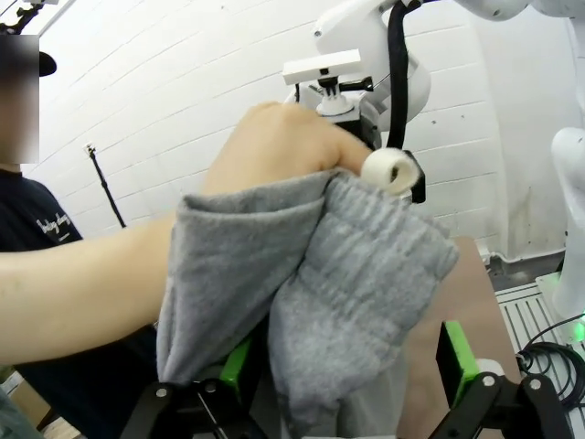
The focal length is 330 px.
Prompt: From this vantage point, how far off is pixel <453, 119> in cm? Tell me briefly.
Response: About 149.1 cm.

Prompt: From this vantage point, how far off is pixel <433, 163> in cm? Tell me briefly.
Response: About 162.7 cm.

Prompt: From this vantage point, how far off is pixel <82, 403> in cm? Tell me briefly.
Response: About 40.6 cm.

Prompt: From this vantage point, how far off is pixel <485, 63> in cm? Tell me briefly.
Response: About 130.9 cm.

